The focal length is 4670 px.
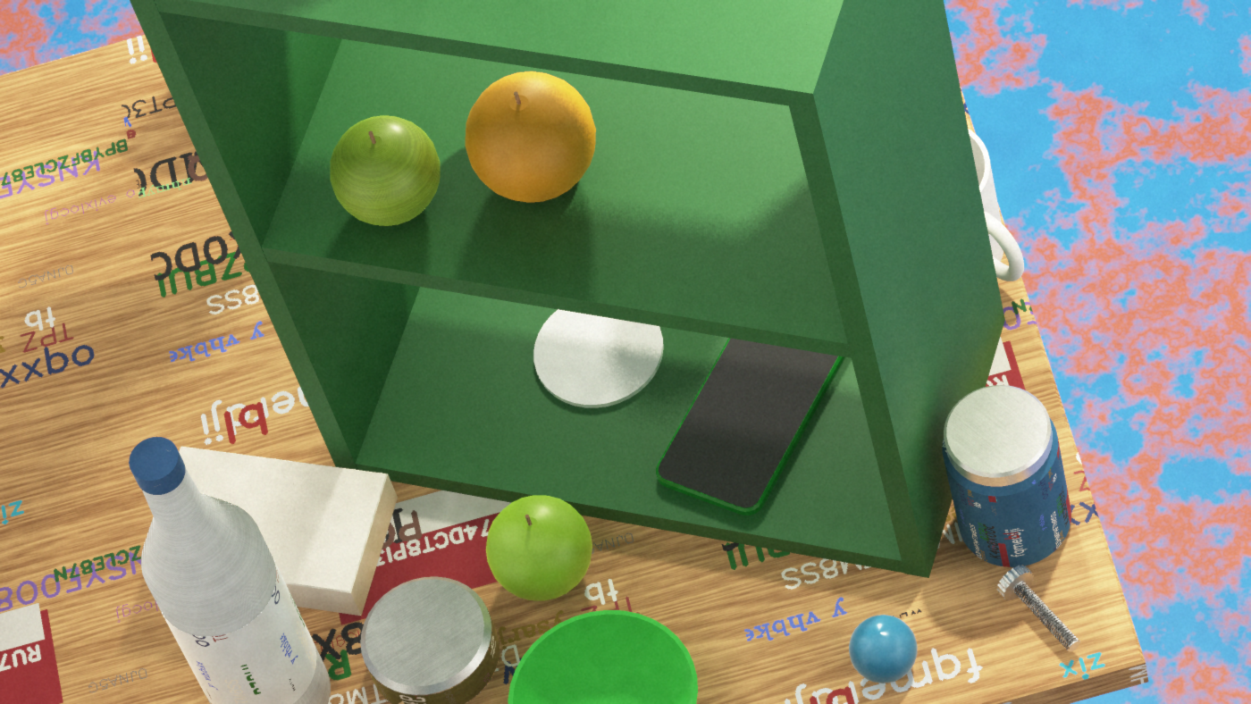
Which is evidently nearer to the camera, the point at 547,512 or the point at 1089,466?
the point at 547,512

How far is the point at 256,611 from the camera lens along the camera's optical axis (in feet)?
9.344

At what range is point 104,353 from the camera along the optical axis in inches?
124.30

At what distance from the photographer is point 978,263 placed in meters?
2.947

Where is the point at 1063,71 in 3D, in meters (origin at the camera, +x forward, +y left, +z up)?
(4.212, -0.396, 0.253)

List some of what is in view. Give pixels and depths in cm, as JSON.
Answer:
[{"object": "bottle", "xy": [222, 590], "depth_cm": 281.5}, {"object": "bolt", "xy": [1021, 590], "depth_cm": 292.3}]

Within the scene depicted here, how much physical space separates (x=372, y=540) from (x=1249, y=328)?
49.17 inches

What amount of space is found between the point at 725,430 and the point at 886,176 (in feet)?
1.208

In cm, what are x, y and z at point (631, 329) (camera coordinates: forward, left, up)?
(307.1, -0.4, 1.5)

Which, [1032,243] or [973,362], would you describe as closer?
[973,362]

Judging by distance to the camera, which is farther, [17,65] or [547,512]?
[17,65]

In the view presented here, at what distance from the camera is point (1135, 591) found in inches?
154.40

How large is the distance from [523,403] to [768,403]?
165mm

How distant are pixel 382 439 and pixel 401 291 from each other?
101mm

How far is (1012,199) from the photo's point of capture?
13.614 feet

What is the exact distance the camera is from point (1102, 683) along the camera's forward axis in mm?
2912

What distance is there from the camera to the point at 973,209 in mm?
2911

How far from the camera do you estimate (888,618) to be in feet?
9.526
